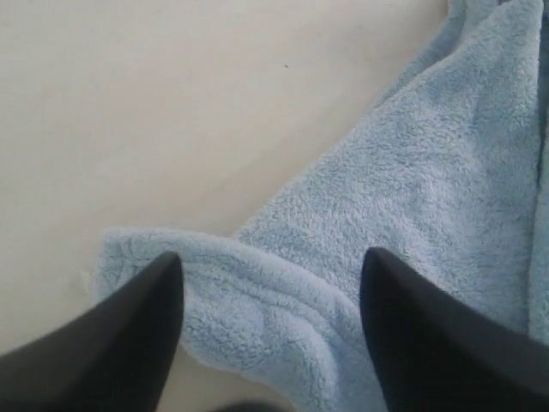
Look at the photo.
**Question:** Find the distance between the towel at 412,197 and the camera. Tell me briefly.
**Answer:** Somewhere near 25.4 centimeters.

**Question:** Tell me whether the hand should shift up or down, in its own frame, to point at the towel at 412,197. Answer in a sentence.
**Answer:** Move the gripper down.

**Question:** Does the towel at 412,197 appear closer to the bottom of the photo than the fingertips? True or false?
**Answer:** False.

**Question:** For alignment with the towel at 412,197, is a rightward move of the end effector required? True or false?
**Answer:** true

